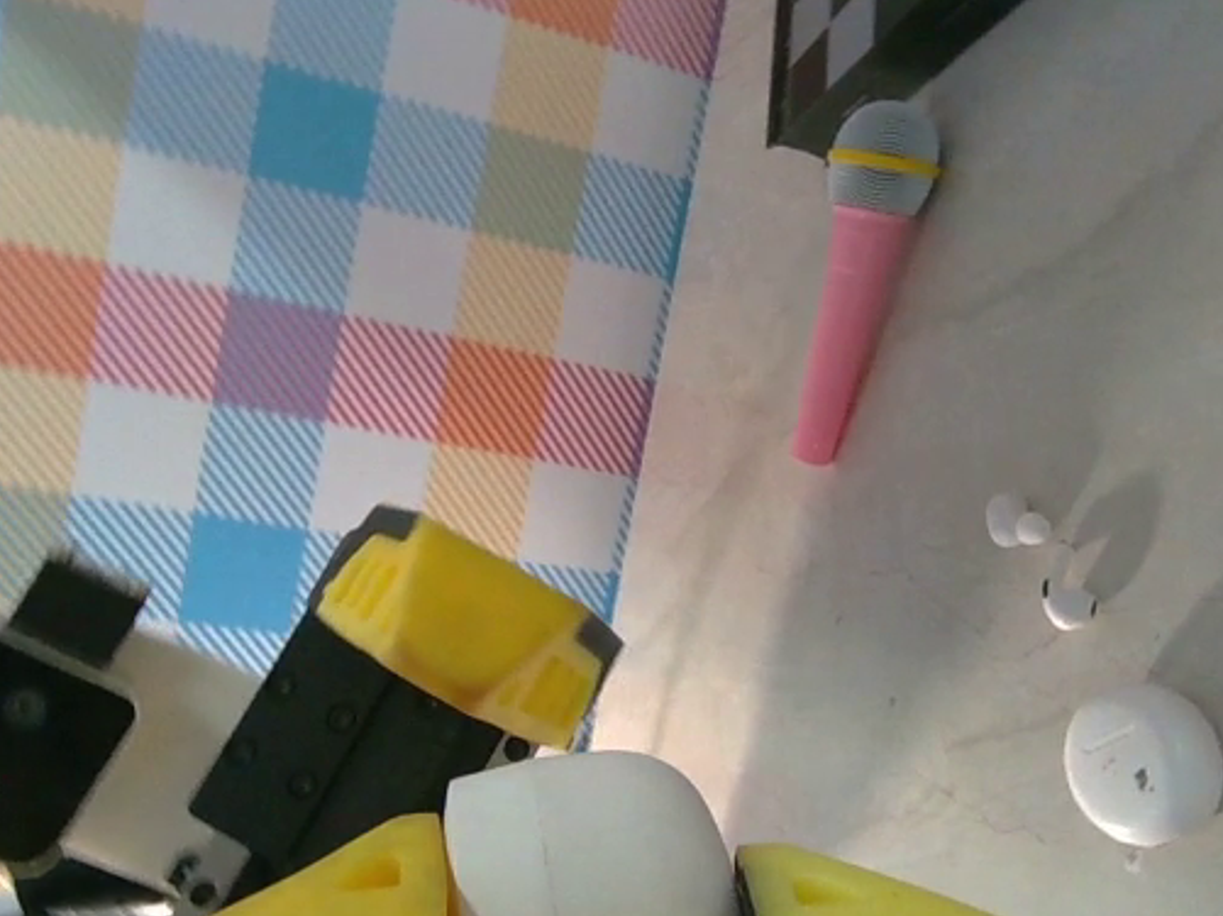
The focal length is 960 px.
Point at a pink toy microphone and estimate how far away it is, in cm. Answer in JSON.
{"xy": [882, 159], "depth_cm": 44.0}
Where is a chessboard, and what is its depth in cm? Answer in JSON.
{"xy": [877, 8], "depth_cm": 45.8}
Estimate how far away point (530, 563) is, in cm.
83.1
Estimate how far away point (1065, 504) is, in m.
0.357
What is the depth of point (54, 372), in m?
0.707
